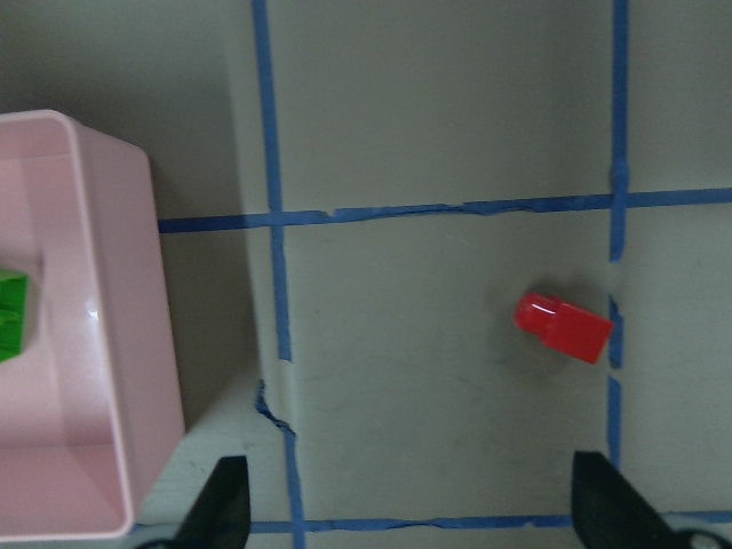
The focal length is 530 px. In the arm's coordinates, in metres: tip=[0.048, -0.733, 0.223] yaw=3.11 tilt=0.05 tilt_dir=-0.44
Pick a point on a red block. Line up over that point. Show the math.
Red block: pixel (567, 328)
Going straight down, the gripper lands at: (401, 330)
Gap right in the image: about 0.107 m
Gap up in the image: about 0.005 m
Image right, in the arm's axes = (cos(yaw), sin(yaw)) = (cos(3.11), sin(3.11)) = (-1.000, 0.032)
Image up, in the arm's axes = (-sin(yaw), cos(yaw)) = (-0.032, -1.000)
Move = gap right * image right + gap up * image up = 0.107 * (-1.000, 0.032) + 0.005 * (-0.032, -1.000) = (-0.107, -0.002) m
Goal = tip + move = (0.048, -0.733) + (-0.107, -0.002) = (-0.059, -0.735) m
Length of the move = sqrt((-0.107)^2 + (-0.002)^2) = 0.107 m
Lined up before moving (within 0.02 m)? 0.107 >= 0.02, so no
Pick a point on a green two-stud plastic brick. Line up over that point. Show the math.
Green two-stud plastic brick: pixel (14, 283)
Going straight down, the gripper lands at: (401, 330)
Gap right in the image: about -0.273 m
Gap up in the image: about 0.041 m
Image right, in the arm's axes = (cos(yaw), sin(yaw)) = (cos(3.11), sin(3.11)) = (-1.000, 0.032)
Image up, in the arm's axes = (-sin(yaw), cos(yaw)) = (-0.032, -1.000)
Move = gap right * image right + gap up * image up = -0.273 * (-1.000, 0.032) + 0.041 * (-0.032, -1.000) = (0.272, -0.050) m
Goal = tip + move = (0.048, -0.733) + (0.272, -0.050) = (0.320, -0.783) m
Length of the move = sqrt(0.272^2 + (-0.050)^2) = 0.277 m
Lined up before moving (within 0.02 m)? 0.277 >= 0.02, so no
